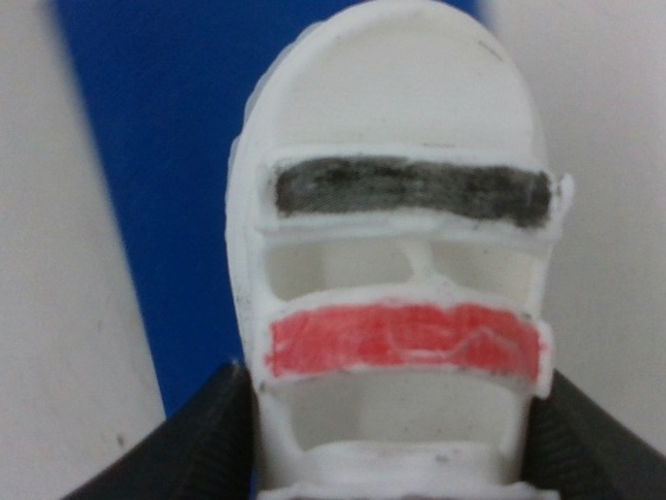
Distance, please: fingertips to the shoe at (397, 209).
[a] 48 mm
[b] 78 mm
a
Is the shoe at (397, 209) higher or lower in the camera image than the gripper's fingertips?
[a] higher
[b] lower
a
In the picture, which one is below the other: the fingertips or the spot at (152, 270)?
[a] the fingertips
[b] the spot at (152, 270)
a
